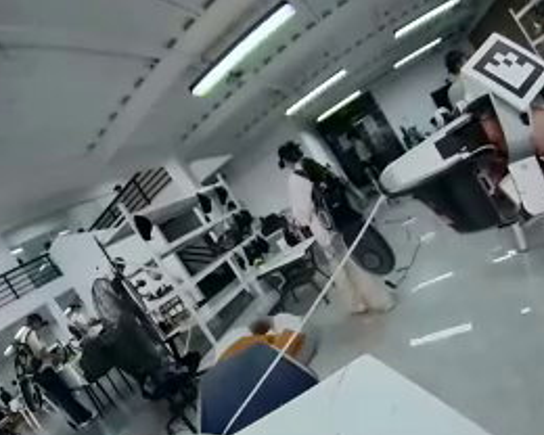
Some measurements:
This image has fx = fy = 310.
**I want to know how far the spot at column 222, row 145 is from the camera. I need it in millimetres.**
5569 mm

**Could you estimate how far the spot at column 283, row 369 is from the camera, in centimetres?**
97.7 cm

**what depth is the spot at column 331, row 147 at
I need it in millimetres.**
5563 mm

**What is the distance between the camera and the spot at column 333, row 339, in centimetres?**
257.3 cm

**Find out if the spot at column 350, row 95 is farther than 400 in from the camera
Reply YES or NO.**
NO

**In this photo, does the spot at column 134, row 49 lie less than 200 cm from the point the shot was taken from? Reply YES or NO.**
NO

